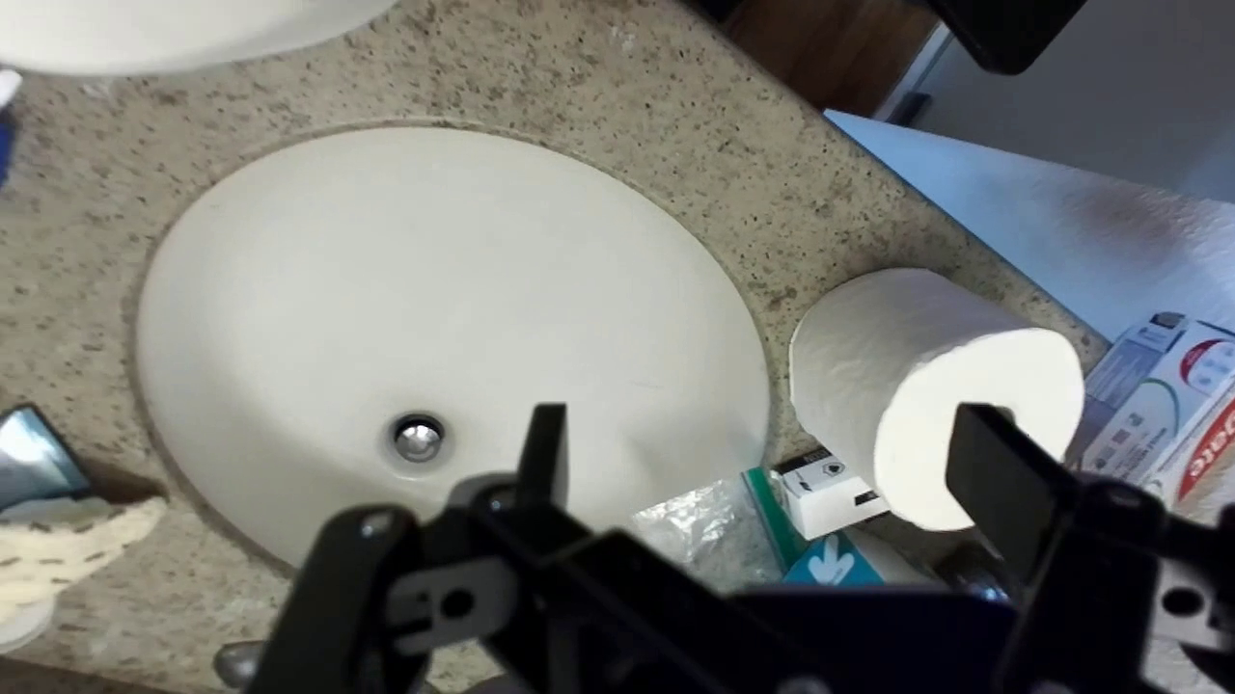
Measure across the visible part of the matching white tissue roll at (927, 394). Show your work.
Actual size: about 13.2 cm
Opposite edges: (879, 494), (976, 296)
Size in the image = sqrt((976 - 879)^2 + (494 - 296)^2) = 220 px
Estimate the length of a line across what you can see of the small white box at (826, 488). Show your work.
Actual size: about 5.7 cm
Opposite edges: (812, 452), (842, 527)
Size in the image = sqrt((842 - 812)^2 + (527 - 452)^2) = 81 px
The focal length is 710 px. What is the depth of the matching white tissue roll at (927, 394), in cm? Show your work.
Depth = focal length * actual size / size in the image = 710 * 13.2 / 220 = 42.6 cm
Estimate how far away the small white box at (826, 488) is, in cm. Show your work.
Depth = focal length * actual size / size in the image = 710 * 5.7 / 81 = 50.0 cm
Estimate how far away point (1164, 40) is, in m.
1.034
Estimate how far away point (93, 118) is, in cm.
34.0
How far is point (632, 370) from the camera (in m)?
0.591
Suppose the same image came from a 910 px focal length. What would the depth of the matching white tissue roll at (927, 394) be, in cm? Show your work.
Depth = focal length * actual size / size in the image = 910 * 13.2 / 220 = 54.6 cm
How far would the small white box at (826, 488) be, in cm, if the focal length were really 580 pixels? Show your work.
Depth = focal length * actual size / size in the image = 580 * 5.7 / 81 = 40.8 cm
